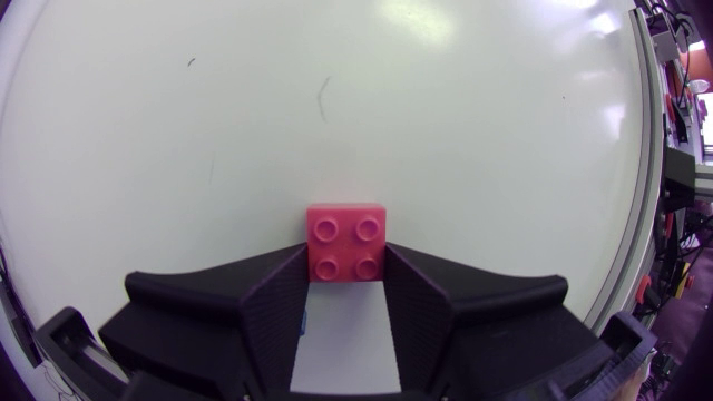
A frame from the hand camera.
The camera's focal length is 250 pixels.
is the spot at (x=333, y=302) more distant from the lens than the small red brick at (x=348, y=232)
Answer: yep
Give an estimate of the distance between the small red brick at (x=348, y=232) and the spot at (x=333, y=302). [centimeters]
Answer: 4.9
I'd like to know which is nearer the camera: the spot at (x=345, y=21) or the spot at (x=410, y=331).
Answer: spot at (x=410, y=331)
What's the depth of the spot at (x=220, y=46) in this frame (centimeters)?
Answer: 11.1
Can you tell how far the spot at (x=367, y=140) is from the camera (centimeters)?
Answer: 11.8
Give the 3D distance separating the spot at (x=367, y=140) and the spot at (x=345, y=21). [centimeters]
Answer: 6.6
